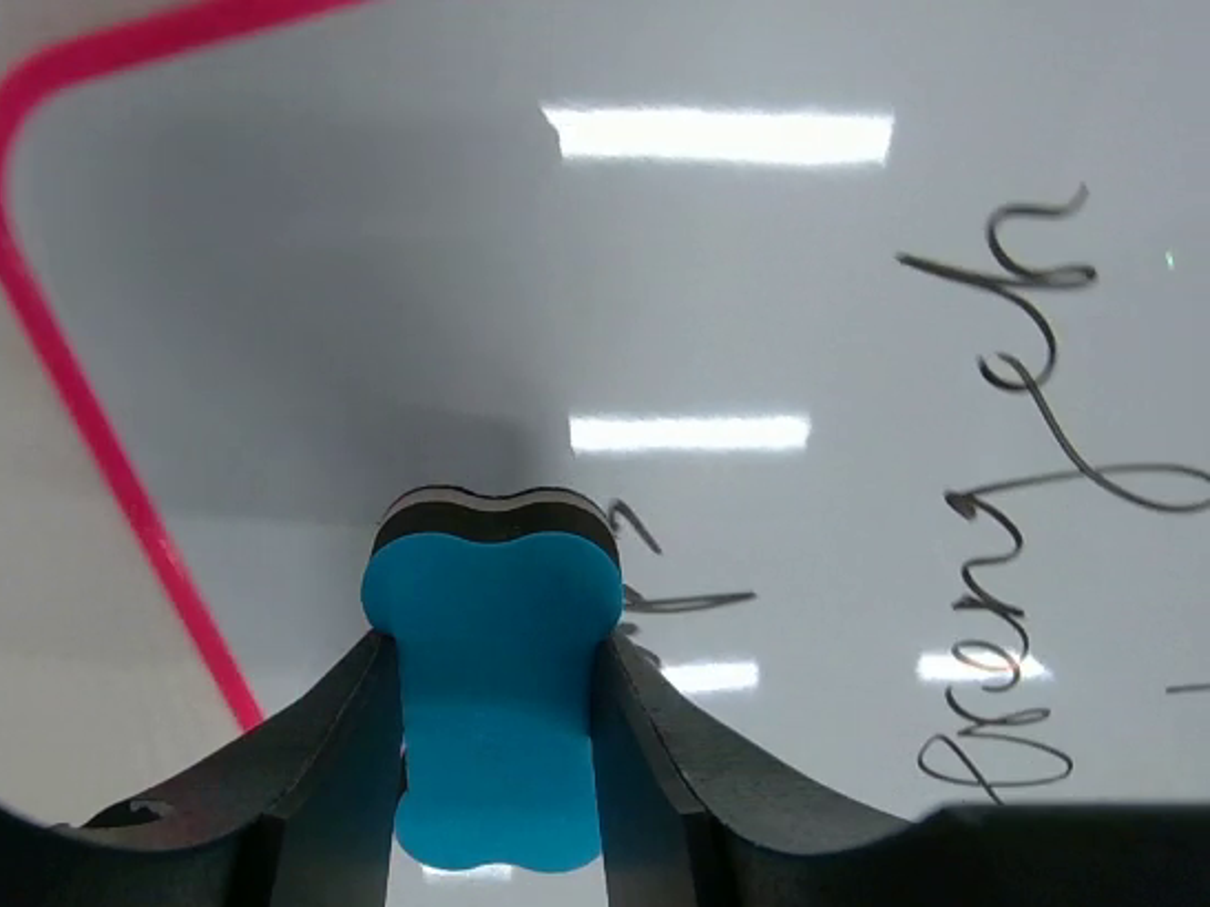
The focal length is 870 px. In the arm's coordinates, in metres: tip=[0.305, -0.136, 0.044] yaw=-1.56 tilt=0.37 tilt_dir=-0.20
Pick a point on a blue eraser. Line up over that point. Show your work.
Blue eraser: pixel (492, 709)
Going straight down, the gripper lands at: (497, 644)
Gap right in the image: about -0.001 m
Gap up in the image: about -0.006 m
Image right, in the arm's axes = (cos(yaw), sin(yaw)) = (cos(-1.56), sin(-1.56)) = (0.011, -1.000)
Image up, in the arm's axes = (-sin(yaw), cos(yaw)) = (1.000, 0.011)
Move = gap right * image right + gap up * image up = -0.001 * (0.011, -1.000) + (-0.006) * (1.000, 0.011) = (-0.006, 0.001) m
Goal = tip + move = (0.305, -0.136) + (-0.006, 0.001) = (0.299, -0.135) m
Length of the move = sqrt((-0.006)^2 + 0.001^2) = 0.006 m
Lined up before the move (within 0.02 m)? 0.006 < 0.02, so yes
